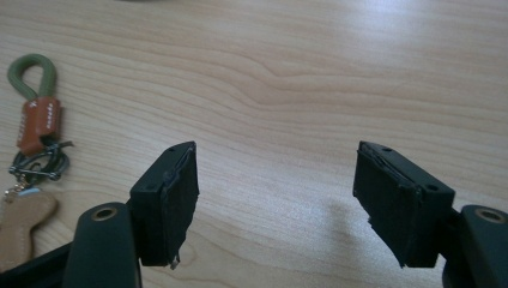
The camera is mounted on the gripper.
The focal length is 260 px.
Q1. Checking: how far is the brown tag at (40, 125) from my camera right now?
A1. around 16.1 cm

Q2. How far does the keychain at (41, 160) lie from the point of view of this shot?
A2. around 15.5 cm

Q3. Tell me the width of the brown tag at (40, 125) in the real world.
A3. around 2.3 cm

